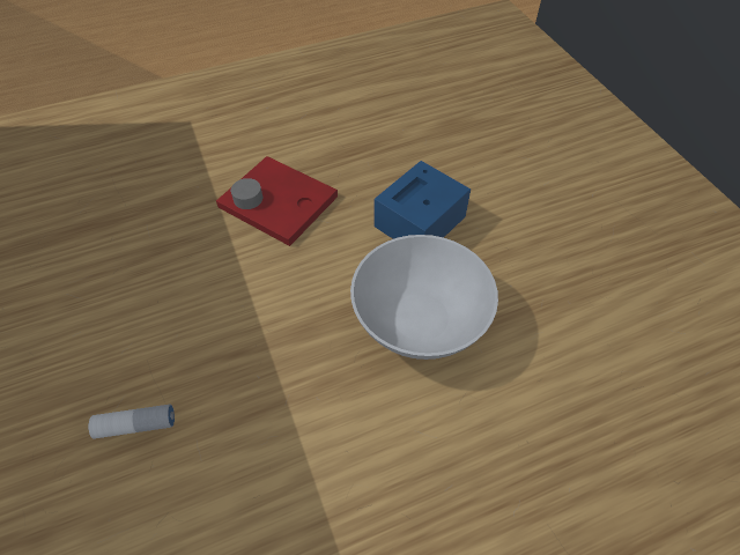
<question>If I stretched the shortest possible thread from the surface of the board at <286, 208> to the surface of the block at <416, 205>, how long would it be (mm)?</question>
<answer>65 millimeters</answer>
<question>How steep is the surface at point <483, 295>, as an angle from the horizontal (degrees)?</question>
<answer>65°</answer>
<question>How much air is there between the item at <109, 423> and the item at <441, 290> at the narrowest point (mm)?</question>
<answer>191 millimeters</answer>
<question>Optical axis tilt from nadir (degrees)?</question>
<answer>36°</answer>
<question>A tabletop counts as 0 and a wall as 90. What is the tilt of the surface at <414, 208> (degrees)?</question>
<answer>0°</answer>
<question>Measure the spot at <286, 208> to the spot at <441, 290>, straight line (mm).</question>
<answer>211 millimeters</answer>
